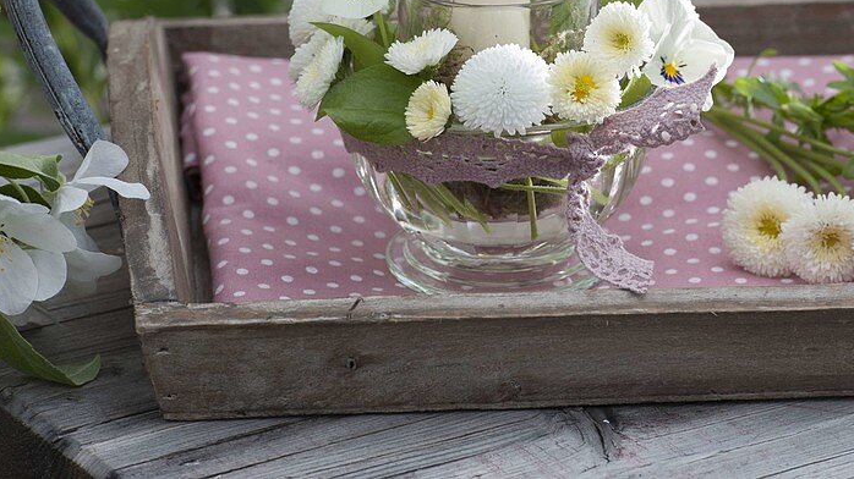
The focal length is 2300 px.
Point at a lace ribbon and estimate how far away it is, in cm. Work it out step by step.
Location: (559, 163)
Endpoints: (352, 153), (699, 128)
Span in the image = sqrt((699 - 352)^2 + (153 - 128)^2) = 348 px
Real span: about 9.9 cm
Depth = focal length * real span / span in the image = 2300 * 9.9 / 348 = 65.4 cm
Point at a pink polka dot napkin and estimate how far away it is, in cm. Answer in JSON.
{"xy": [345, 235], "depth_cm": 72.8}
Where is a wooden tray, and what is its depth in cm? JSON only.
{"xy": [651, 324], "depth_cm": 65.3}
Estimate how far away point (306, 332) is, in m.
0.646
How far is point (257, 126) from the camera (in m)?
0.773
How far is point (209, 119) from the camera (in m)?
0.769
